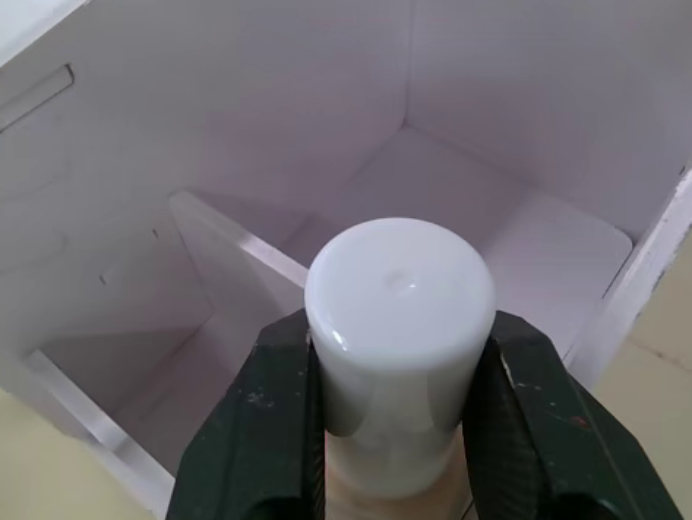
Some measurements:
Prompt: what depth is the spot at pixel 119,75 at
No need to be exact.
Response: 0.12 metres.

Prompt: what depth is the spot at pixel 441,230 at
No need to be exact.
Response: 0.08 metres.

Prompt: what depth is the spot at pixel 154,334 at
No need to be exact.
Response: 0.17 metres.

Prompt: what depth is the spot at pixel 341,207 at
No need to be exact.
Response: 0.23 metres.

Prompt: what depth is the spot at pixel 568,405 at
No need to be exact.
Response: 0.07 metres.

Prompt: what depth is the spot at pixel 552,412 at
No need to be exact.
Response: 0.07 metres.

